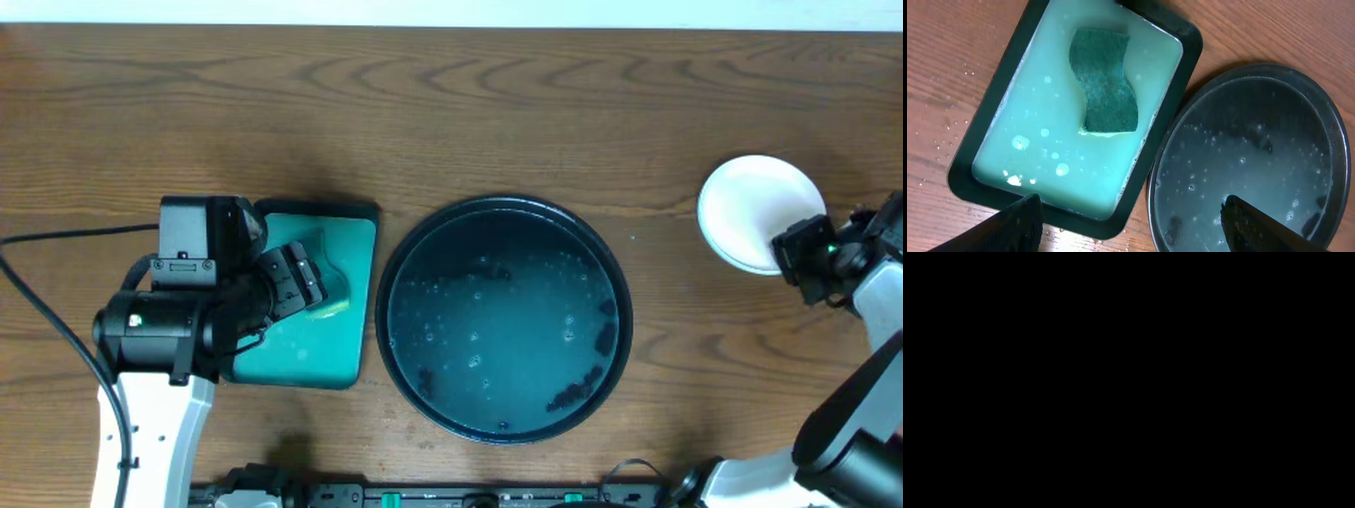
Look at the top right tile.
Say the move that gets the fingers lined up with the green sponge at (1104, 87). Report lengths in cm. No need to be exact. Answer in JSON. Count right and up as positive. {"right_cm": -3, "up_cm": 0}
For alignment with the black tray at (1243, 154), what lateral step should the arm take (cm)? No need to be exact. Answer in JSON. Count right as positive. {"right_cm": 17}
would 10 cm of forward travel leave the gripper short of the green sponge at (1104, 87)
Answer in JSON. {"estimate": true}
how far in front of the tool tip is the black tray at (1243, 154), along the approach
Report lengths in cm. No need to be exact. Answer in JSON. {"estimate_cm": 22}
